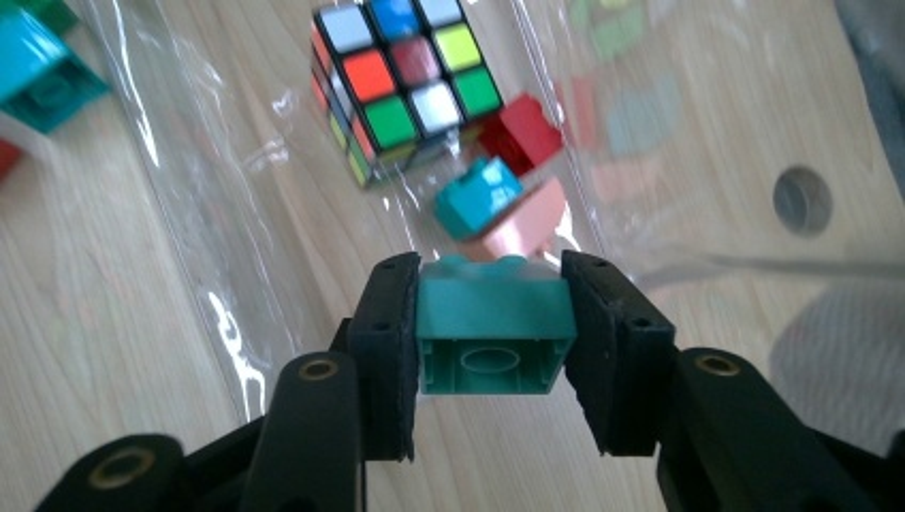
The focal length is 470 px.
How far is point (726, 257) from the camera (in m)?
0.276
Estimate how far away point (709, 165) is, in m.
0.278
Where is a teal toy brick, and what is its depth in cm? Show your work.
Pixel: (477, 197)
Edge pixels: (445, 226), (506, 169)
Size in pixels = sqrt((506 - 445)^2 + (226 - 169)^2) = 83 px
Actual size: about 3.8 cm
Distance from the camera = focal length * actual size / size in pixels = 470 * 3.8 / 83 = 21.5 cm
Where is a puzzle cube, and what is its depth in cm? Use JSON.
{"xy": [404, 86], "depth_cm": 16.9}
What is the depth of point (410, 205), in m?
0.226
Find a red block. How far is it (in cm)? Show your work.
Pixel: (519, 139)
Edge pixels: (497, 155), (545, 119)
Size in pixels = sqrt((545 - 497)^2 + (155 - 119)^2) = 60 px
Actual size: about 2.7 cm
Distance from the camera = focal length * actual size / size in pixels = 470 * 2.7 / 60 = 21.1 cm
